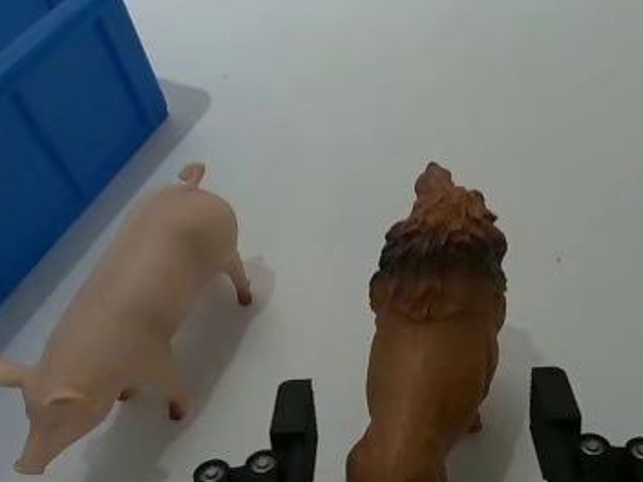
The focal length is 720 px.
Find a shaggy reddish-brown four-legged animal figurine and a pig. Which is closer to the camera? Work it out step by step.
Shaggy reddish-brown four-legged animal figurine: at (439, 283), depth ≈ 16.5 cm
Pig: at (106, 351), depth ≈ 18.7 cm
Depths: 16.5 < 18.7
Closer to the camera: shaggy reddish-brown four-legged animal figurine
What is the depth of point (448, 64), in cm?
32.5
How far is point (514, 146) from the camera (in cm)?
28.2
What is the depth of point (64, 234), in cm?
28.2
